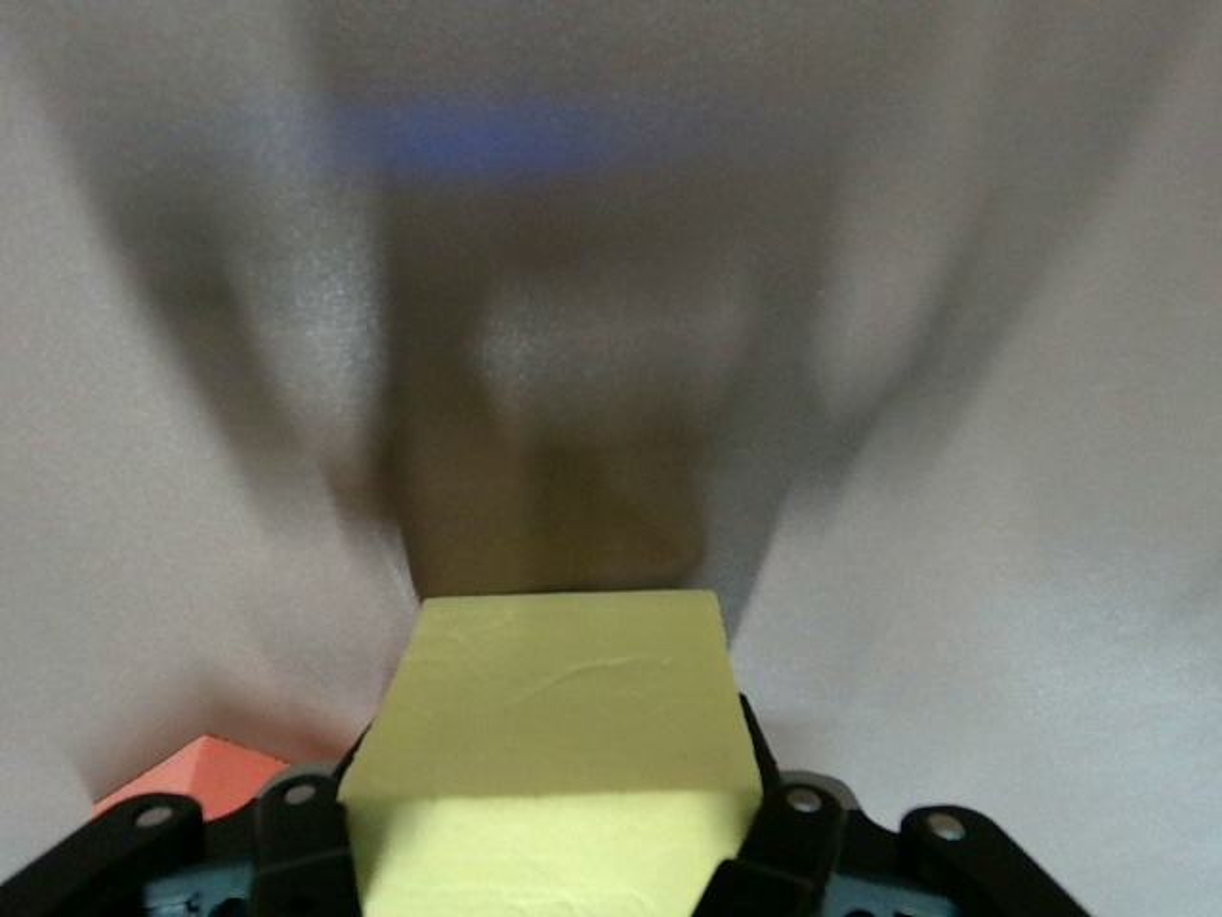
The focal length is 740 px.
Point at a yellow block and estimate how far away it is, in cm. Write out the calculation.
Position in the image: (554, 763)
Edge pixels: (359, 754), (751, 754)
Size in pixels = 751 - 359 = 392 px
Real size ≈ 6.2 cm
Depth = focal length · real size / size in pixels = 740 · 6.2 / 392 = 11.7 cm
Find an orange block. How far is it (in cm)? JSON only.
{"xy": [218, 772], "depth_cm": 18.9}
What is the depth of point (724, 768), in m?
0.115
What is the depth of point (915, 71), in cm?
9.7
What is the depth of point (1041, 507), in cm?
15.7
